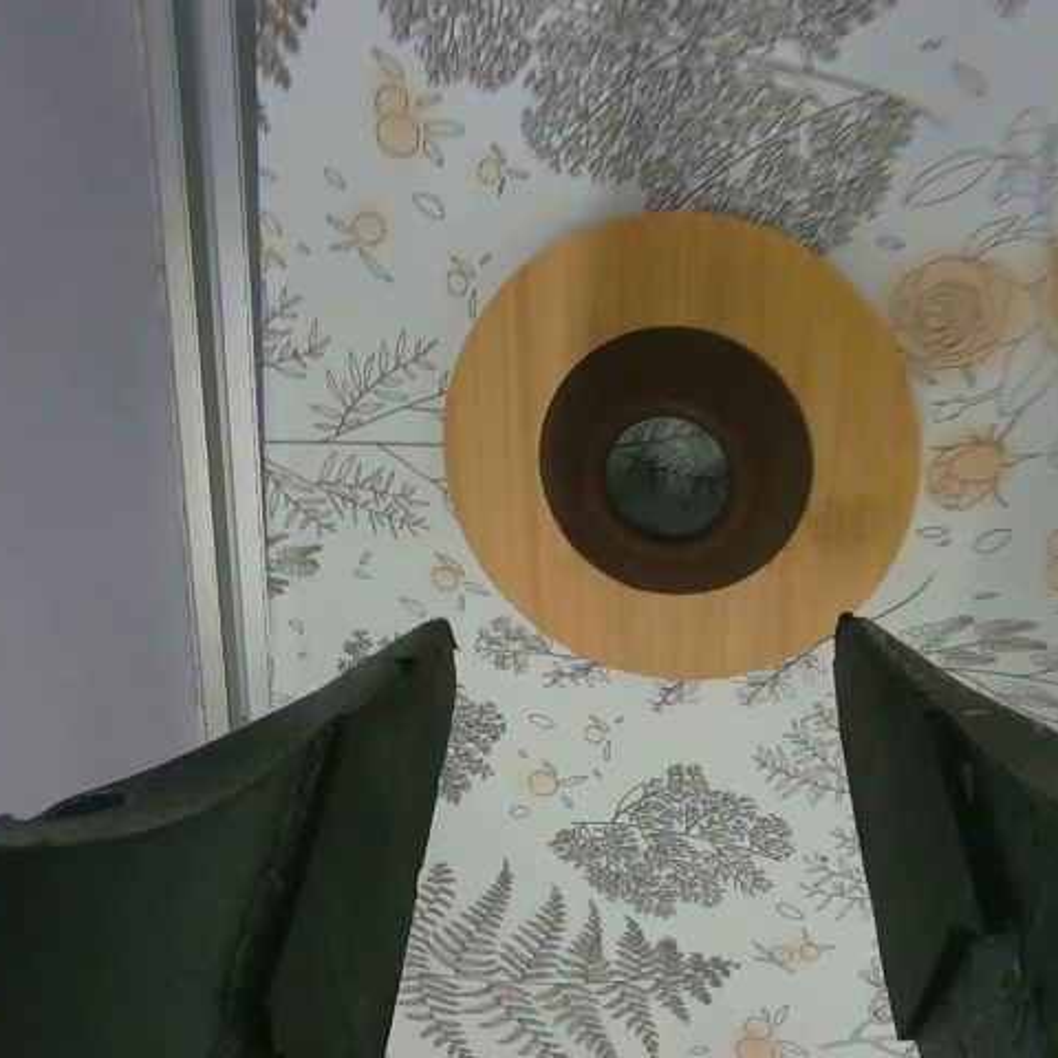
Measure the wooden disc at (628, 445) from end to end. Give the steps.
True size: about 11.7 cm
Endpoints: (446, 445), (918, 445)
Size in the image = 918 - 446 = 472 px
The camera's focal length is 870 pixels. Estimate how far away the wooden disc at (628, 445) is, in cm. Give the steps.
Distance = focal length * true size / size in the image = 870 * 11.7 / 472 = 21.6 cm
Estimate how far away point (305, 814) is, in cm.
8.5
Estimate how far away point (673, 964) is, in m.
0.284
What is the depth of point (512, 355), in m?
0.212
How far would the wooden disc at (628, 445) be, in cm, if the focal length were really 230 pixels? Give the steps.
Distance = focal length * true size / size in the image = 230 * 11.7 / 472 = 5.7 cm
